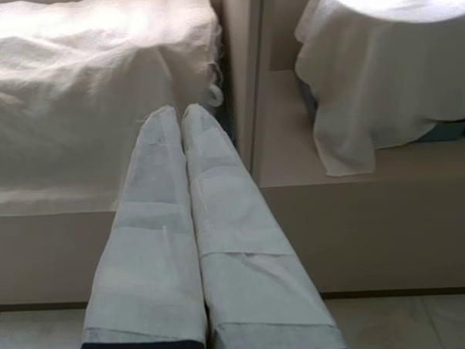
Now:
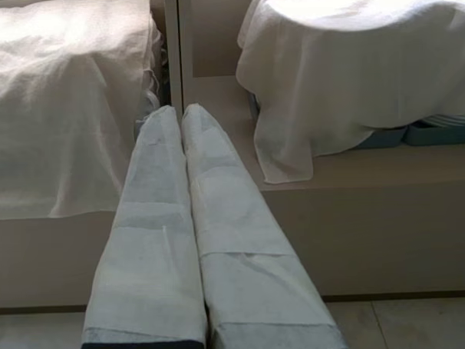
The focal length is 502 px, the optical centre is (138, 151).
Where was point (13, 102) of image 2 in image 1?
[77, 95]
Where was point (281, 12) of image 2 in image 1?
[348, 5]
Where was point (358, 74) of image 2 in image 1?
[425, 66]
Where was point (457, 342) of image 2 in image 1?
out of view
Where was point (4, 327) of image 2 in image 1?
[52, 323]
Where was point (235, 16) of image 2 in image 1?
[295, 10]
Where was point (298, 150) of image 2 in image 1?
[360, 143]
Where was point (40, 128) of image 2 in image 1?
[103, 122]
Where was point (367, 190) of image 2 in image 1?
[431, 182]
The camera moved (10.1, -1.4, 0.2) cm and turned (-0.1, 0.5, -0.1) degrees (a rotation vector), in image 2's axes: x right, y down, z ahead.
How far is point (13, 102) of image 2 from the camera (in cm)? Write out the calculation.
Match in image 1: (77, 95)
Lens distortion: small
Without the rotation = (77, 95) rotated by (0.1, -0.5, 0.1) degrees = (73, 94)
Parallax in x = 73 − 13 = 60 px
Pixels from centre = 73 − 138 = -65 px
Depth = (focal length × move right − pixels from centre × move ahead) ÷ parallax = (502 × 10.1 − (-65) × 0.2) ÷ 60 = (5070.2 − (-13)) ÷ 60 = 5083.2 ÷ 60 = 84.7 cm
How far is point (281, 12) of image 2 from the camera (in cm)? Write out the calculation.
Match in image 1: (348, 5)
Lens distortion: small
Without the rotation = (348, 5) rotated by (0.1, -0.5, 0.1) degrees = (343, 5)
Parallax in x = 343 − 281 = 62 px
Pixels from centre = 343 − 138 = 205 px
Depth = (focal length × move right − pixels from centre × move ahead) ÷ parallax = (502 × 10.1 − 205 × 0.2) ÷ 62 = (5070.2 − 41) ÷ 62 = 5029.2 ÷ 62 = 81.1 cm
